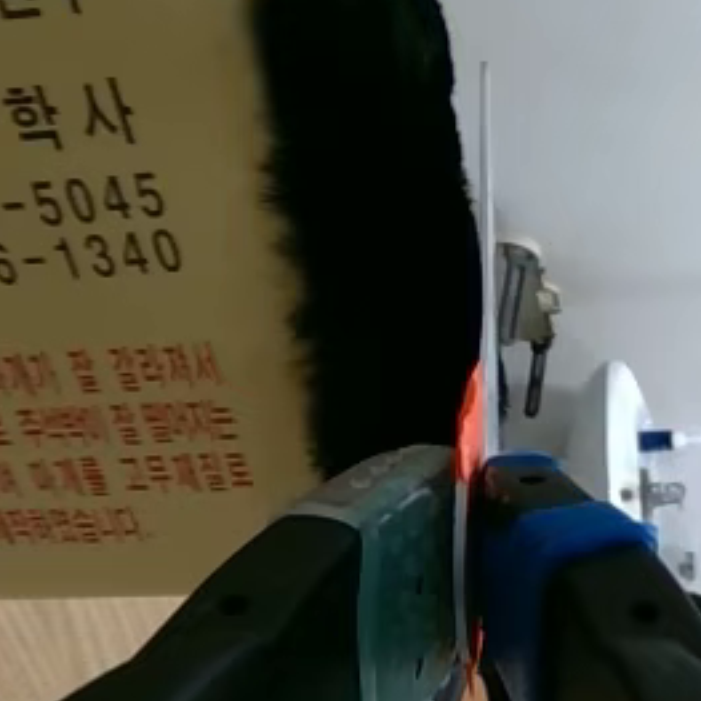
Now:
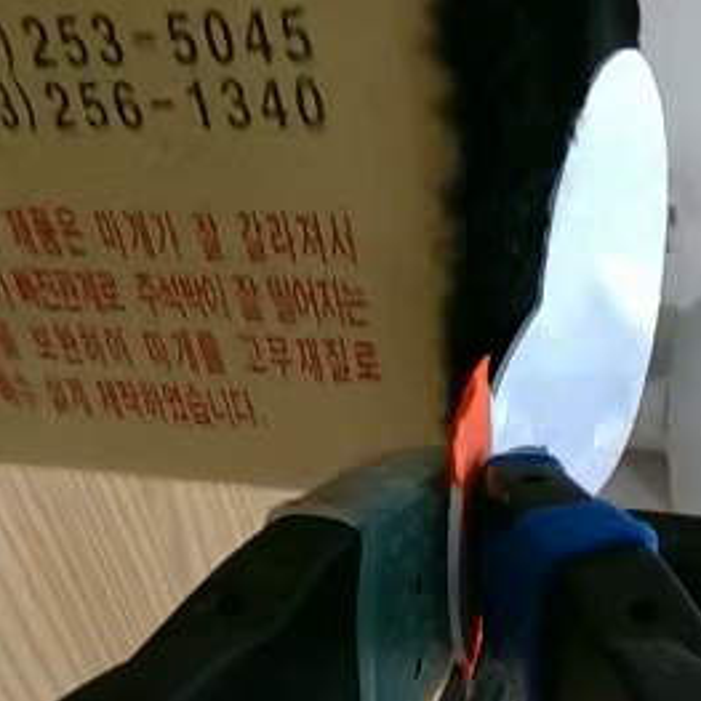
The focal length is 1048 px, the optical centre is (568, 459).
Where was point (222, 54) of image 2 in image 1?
[84, 215]
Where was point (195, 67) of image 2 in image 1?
[61, 227]
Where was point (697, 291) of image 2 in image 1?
[585, 373]
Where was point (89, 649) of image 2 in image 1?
out of view
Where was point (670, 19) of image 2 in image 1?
[532, 119]
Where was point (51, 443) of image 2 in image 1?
out of view
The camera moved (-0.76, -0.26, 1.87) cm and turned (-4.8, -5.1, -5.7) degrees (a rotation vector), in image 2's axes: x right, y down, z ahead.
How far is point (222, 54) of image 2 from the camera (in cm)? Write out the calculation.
Same point in image 1: (84, 215)
Lens distortion: small
With the camera's turn undone = (84, 215) rotated by (4.8, 5.1, 5.7) degrees = (213, 89)
Parallax in y = 89 - 54 = 35 px
Pixels from centre = 89 - 459 = -370 px
Depth = (focal length * move down - pixels from centre * move ahead) / parallax = (1048 * (-0.26) - (-370) * 1.87) / 35 = (-272.48 - (-691.9)) / 35 = 419.42 / 35 = 12.0 cm
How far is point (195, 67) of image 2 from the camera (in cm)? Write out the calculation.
Same point in image 1: (61, 227)
Lens distortion: small
With the camera's turn undone = (61, 227) rotated by (4.8, 5.1, 5.7) degrees = (190, 99)
Parallax in y = 99 - 67 = 32 px
Pixels from centre = 99 - 459 = -360 px
Depth = (focal length * move down - pixels from centre * move ahead) / parallax = (1048 * (-0.26) - (-360) * 1.87) / 32 = (-272.48 - (-673.2)) / 32 = 400.72 / 32 = 12.5 cm
